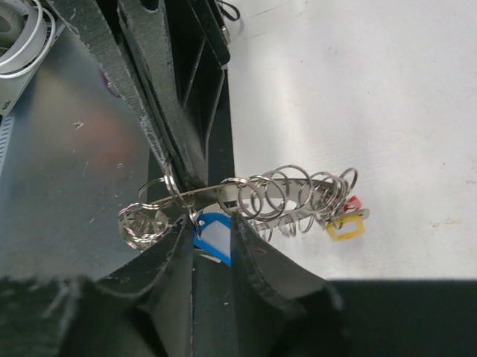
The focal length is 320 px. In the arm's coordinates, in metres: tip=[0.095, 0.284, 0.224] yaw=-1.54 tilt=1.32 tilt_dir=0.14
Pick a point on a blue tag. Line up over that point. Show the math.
Blue tag: at (215, 222)
Going straight down, the gripper lands at: (213, 220)
Gap right in the image ≈ -0.001 m
Gap up in the image ≈ 0.000 m
Image right, in the arm's axes = (cos(yaw), sin(yaw)) = (cos(-1.54), sin(-1.54)) = (0.031, -1.000)
Image up, in the arm's axes = (-sin(yaw), cos(yaw)) = (1.000, 0.031)
Move = gap right × image right + gap up × image up = -0.001 × (0.031, -1.000) + 0.000 × (1.000, 0.031) = (0.000, 0.001) m
Target = tip + move = (0.095, 0.284) + (0.000, 0.001) = (0.095, 0.285) m
Length of the move = √(0.000² + 0.001²) = 0.001 m
Lined up before moving (within 0.02 m)? 0.001 < 0.02, so yes
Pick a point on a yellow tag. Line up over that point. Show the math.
Yellow tag: at (333, 234)
Going straight down, the gripper lands at: (213, 220)
Gap right in the image ≈ 0.041 m
Gap up in the image ≈ 0.032 m (measured parallel to the ground, though from here the point appears below the landing spot)
Image right, in the arm's axes = (cos(yaw), sin(yaw)) = (cos(-1.54), sin(-1.54)) = (0.031, -1.000)
Image up, in the arm's axes = (-sin(yaw), cos(yaw)) = (1.000, 0.031)
Move = gap right × image right + gap up × image up = 0.041 × (0.031, -1.000) + 0.032 × (1.000, 0.031) = (0.033, -0.040) m
Target = tip + move = (0.095, 0.284) + (0.033, -0.040) = (0.128, 0.244) m
Length of the move = √(0.033² + (-0.040)²) = 0.052 m
Lined up before moving (within 0.02 m)? 0.052 ≥ 0.02, so no
